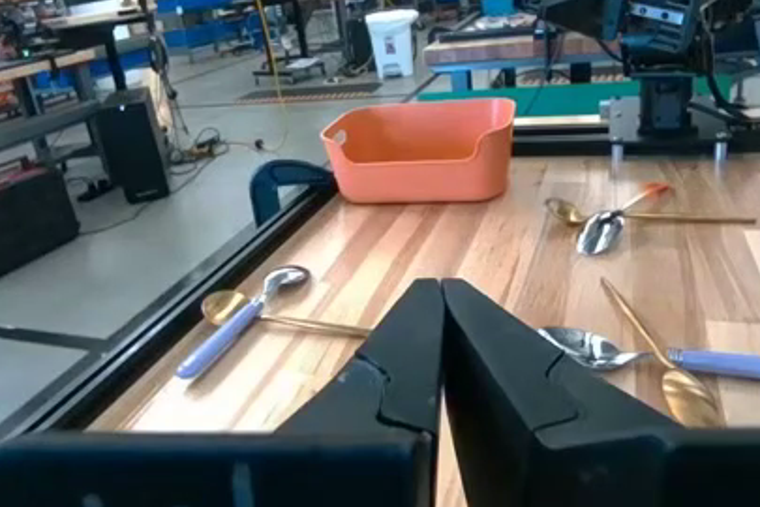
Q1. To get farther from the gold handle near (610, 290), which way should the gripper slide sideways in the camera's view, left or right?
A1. left

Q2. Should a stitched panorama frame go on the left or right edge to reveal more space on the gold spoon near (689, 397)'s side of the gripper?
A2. right

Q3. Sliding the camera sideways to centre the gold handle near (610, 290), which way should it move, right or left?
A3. right

